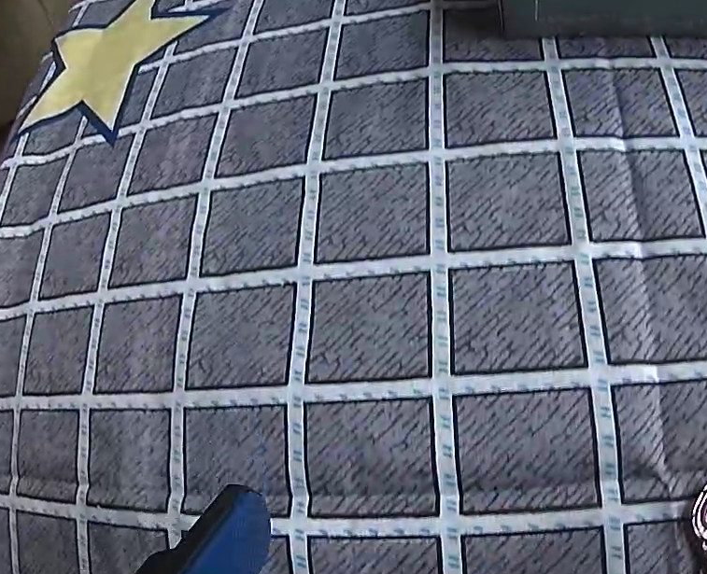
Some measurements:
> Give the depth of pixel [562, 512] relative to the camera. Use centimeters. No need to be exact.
13 cm
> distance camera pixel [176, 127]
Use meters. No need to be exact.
0.23 m
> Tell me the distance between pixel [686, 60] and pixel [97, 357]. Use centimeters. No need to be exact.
24 cm
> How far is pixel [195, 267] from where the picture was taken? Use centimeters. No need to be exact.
20 cm
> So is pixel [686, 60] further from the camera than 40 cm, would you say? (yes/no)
no
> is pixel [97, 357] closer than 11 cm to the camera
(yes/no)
no
